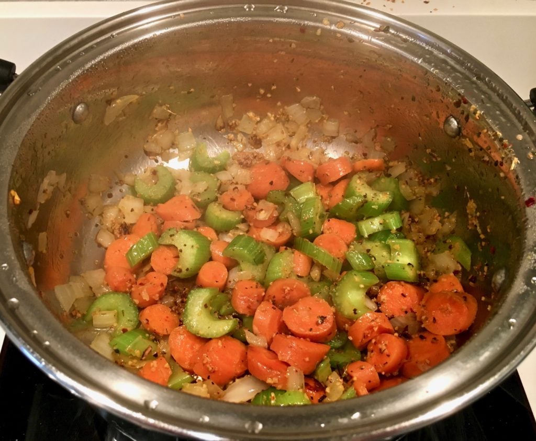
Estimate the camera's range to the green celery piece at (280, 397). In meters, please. The green celery piece at (280, 397) is at a depth of 0.343 m.
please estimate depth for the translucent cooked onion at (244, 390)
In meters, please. The translucent cooked onion at (244, 390) has a depth from the camera of 0.360 m.
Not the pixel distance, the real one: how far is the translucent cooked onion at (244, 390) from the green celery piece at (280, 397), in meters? The vector from the translucent cooked onion at (244, 390) to the green celery piece at (280, 397) has a length of 0.025 m.
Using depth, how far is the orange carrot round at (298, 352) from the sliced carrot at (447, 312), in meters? The segment joining the orange carrot round at (298, 352) and the sliced carrot at (447, 312) has a length of 0.079 m.
